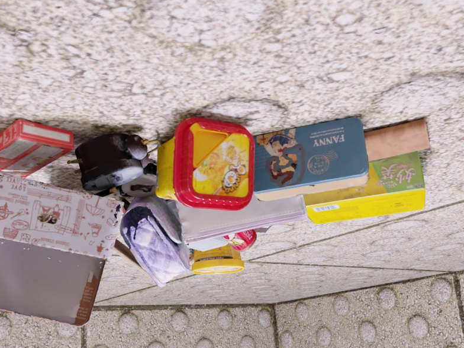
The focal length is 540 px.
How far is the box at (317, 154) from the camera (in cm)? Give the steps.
Opposite edges: (254, 168), (366, 149)
Actual size ~ 16.0 cm
Size in the image = sqrt((366 - 254)**2 + (168 - 149)**2) = 114 px
Distance from the camera = focal length * actual size / size in the image = 540 * 16.0 / 114 = 75.8 cm
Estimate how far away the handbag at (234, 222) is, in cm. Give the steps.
Opposite edges: (180, 224), (303, 199)
Actual size ~ 20.5 cm
Size in the image = sqrt((303 - 180)**2 + (224 - 199)**2) = 126 px
Distance from the camera = focal length * actual size / size in the image = 540 * 20.5 / 126 = 87.9 cm
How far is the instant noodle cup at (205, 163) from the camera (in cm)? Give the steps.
Opposite edges: (157, 163), (254, 163)
Actual size ~ 13.1 cm
Size in the image = 254 - 157 = 97 px
Distance from the camera = focal length * actual size / size in the image = 540 * 13.1 / 97 = 72.9 cm
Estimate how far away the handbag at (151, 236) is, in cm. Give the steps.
Opposite edges: (133, 199), (177, 276)
Actual size ~ 14.7 cm
Size in the image = sqrt((177 - 133)**2 + (276 - 199)**2) = 89 px
Distance from the camera = focal length * actual size / size in the image = 540 * 14.7 / 89 = 89.2 cm
